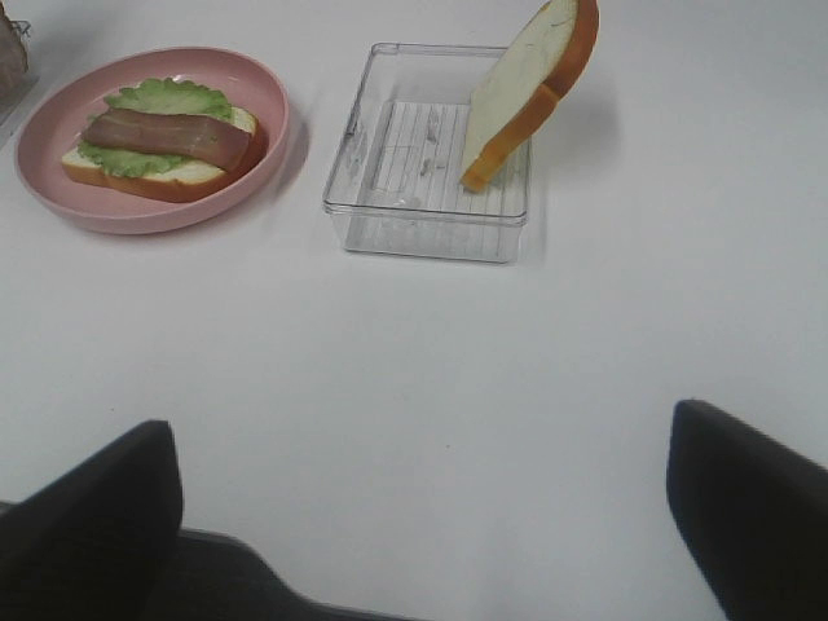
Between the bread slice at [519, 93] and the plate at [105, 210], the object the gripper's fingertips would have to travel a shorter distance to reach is the bread slice.
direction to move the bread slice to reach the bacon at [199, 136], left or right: left
